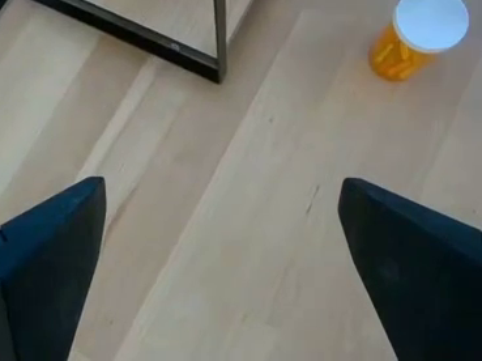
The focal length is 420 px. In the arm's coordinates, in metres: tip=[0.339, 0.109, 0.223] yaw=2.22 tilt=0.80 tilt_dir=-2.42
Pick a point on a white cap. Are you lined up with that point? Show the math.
White cap: at (430, 13)
Spot straight below the gripper: (222, 285)
Gap right in the picture: about 0.142 m
Gap up in the picture: about 0.156 m
Picture right, in the arm's axes = (cos(yaw), sin(yaw)) = (cos(2.22), sin(2.22)) = (-0.605, 0.797)
Picture up, in the arm's axes = (-sin(yaw), cos(yaw)) = (-0.797, -0.605)
Move = gap right * picture right + gap up * picture up = 0.142 * (-0.605, 0.797) + 0.156 * (-0.797, -0.605) = (-0.210, 0.019) m
Goal = tip + move = (0.339, 0.109) + (-0.210, 0.019) = (0.129, 0.128) m
Length of the move = sqrt((-0.210)^2 + 0.019^2) = 0.211 m
Lined up (within 0.02 m)? 0.211 >= 0.02, so no
